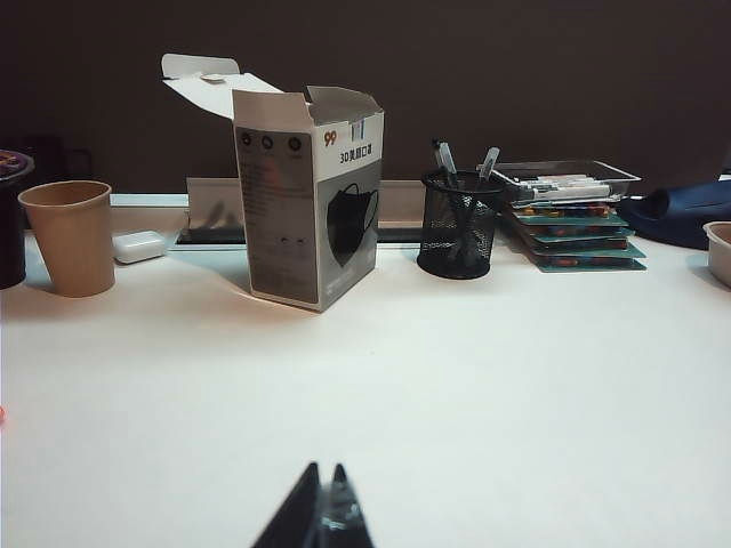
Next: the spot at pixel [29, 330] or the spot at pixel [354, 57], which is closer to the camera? The spot at pixel [29, 330]
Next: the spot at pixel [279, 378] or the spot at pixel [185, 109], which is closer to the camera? The spot at pixel [279, 378]
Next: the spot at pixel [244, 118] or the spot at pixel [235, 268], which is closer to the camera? The spot at pixel [244, 118]
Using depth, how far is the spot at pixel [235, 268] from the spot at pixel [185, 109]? About 25.4 centimetres
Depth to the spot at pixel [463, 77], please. About 68.7 centimetres
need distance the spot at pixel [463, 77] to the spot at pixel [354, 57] About 14.5 centimetres
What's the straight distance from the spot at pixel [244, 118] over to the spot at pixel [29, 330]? About 25.5 centimetres
